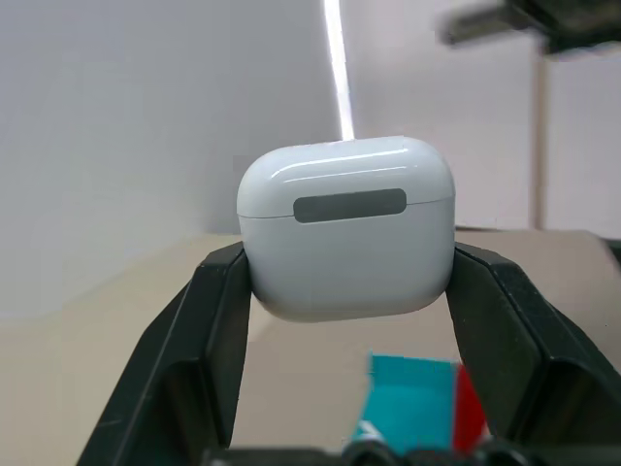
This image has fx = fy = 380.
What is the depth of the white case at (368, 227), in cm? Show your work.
Actual span ≈ 4.8 cm
Edges: (243, 240), (453, 219)
Span in the image = √((453 − 243)² + (240 − 219)²) = 211 px
Depth = focal length × actual span ÷ span in the image = 380 × 4.8 ÷ 211 = 8.6 cm
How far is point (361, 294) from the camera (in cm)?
8.8
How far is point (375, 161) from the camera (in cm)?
8.2
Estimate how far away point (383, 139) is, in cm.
8.7
